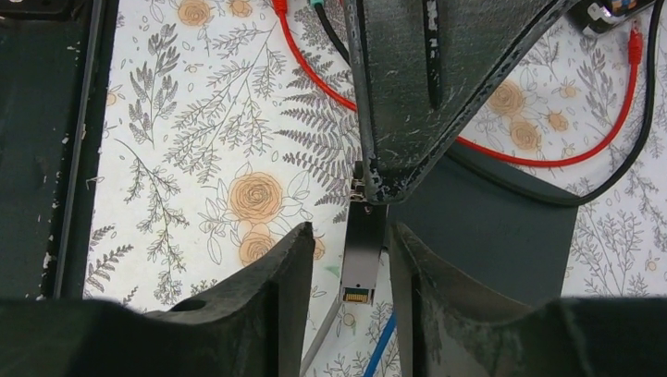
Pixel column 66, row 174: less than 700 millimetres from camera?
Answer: yes
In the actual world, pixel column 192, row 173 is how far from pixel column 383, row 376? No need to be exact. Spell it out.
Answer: two hundred two millimetres
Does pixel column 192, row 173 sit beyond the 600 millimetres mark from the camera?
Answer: no
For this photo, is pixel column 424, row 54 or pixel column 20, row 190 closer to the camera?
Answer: pixel column 424, row 54
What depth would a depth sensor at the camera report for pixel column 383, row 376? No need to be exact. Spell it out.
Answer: two hundred seventy-nine millimetres
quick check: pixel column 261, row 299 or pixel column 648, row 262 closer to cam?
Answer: pixel column 261, row 299
